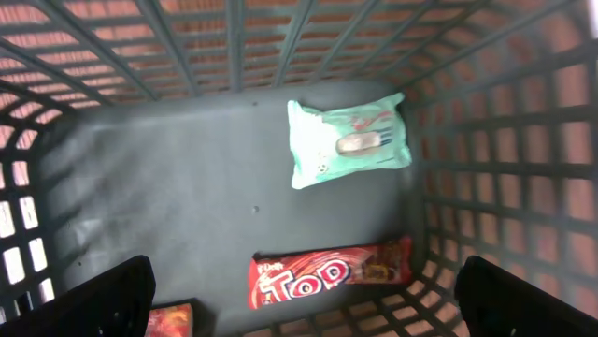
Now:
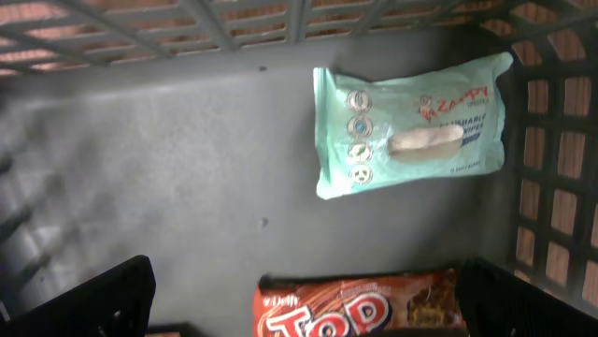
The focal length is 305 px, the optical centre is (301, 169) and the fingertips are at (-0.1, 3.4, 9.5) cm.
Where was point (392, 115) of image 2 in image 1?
[336, 127]
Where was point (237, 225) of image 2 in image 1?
[236, 212]
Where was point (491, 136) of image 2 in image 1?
[399, 141]
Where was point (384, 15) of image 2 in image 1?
[328, 70]
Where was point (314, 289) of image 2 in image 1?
[294, 258]
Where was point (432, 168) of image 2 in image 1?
[365, 161]
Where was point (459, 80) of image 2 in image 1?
[374, 108]
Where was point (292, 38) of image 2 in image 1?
[276, 84]
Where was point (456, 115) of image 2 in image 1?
[375, 127]
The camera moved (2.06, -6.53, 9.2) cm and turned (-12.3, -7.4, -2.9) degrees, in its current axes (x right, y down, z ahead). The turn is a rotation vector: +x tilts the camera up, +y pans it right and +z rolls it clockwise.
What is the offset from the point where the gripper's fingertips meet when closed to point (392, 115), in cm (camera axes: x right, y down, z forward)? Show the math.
In image 1: (336, 127)
Lens distortion: small
Corrected for the turn = (336, 127) rotated by (12.3, 7.4, 2.9) degrees = (384, 58)
Disparity in y = 58 − 115 = -57 px
Pixels from centre = 58 − 169 = -111 px
Depth = (focal length × move down − pixels from centre × move ahead) ÷ disparity = (305 × (-6.53) − (-111) × 9.2) ÷ (-57) = (-1991.65 − (-1021.2)) ÷ (-57) = -970.45 ÷ (-57) = 17.0 cm
Right of the camera = (x − centre x) × depth ÷ focal length = (392 − 301) × 17.0 ÷ 305 = 5.1 cm
Down from the camera = (y − centre y) × depth ÷ focal length = (115 − 169) × 17.0 ÷ 305 = -3.0 cm
From the fingertips = (right, down, depth) − fingertips = (5.1, -3.0, 17.0) − (-0.1, 3.4, 9.5) = (5.2, -6.4, 7.5) cm
Is that point where the fingertips would close? no
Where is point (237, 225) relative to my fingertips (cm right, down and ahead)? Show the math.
In image 1: (236, 212)
Lens distortion: small
Corrected for the turn = (236, 212) rotated by (12.3, 7.4, 2.9) degrees = (276, 144)
Disparity in y = 144 − 225 = -81 px
Pixels from centre = 144 − 169 = -25 px
Depth = (focal length × move down − pixels from centre × move ahead) ÷ disparity = (305 × (-6.53) − (-25) × 9.2) ÷ (-81) = (-1991.65 − (-230)) ÷ (-81) = -1761.65 ÷ (-81) = 21.7 cm
Right of the camera = (x − centre x) × depth ÷ focal length = (237 − 301) × 21.7 ÷ 305 = -4.6 cm
Down from the camera = (y − centre y) × depth ÷ focal length = (225 − 169) × 21.7 ÷ 305 = 4.0 cm
From the fingertips = (right, down, depth) − fingertips = (-4.6, 4.0, 21.7) − (-0.1, 3.4, 9.5) = (-4.5, 0.6, 12.2) cm
Is that point where the fingertips would close? no
